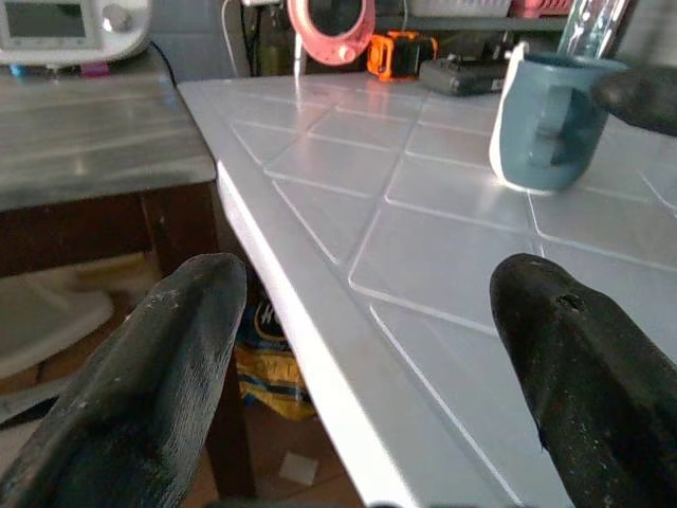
- Which one's nearer, the spot at pixel (389, 218) or the spot at pixel (14, 406)?
- the spot at pixel (389, 218)
- What's the length of the vector from the spot at pixel (412, 345) to the mug at (545, 122)? Roughly is fine.
- approx. 8 in
- Please determine how far apart the spot at pixel (599, 430) and the spot at pixel (437, 54) are. Roughly is fine.
- approx. 27 in
- The mug at (545, 122) or the spot at pixel (412, 345), farther from camera?
- the mug at (545, 122)
- For my depth test, please say which of the spot at pixel (573, 131) and the spot at pixel (599, 430) is the farther object.
- the spot at pixel (573, 131)
- I'm trying to figure out if the spot at pixel (441, 239) or the spot at pixel (437, 54) is closer to the camera. Which?
- the spot at pixel (441, 239)
- Please estimate how far the spot at pixel (573, 131) lies from the spot at pixel (441, 239). Roughly is fine.
- approx. 5 in
- What is the Euclidean distance between the spot at pixel (389, 218) and the spot at pixel (14, 406)? Roughly is fine.
- approx. 30 in
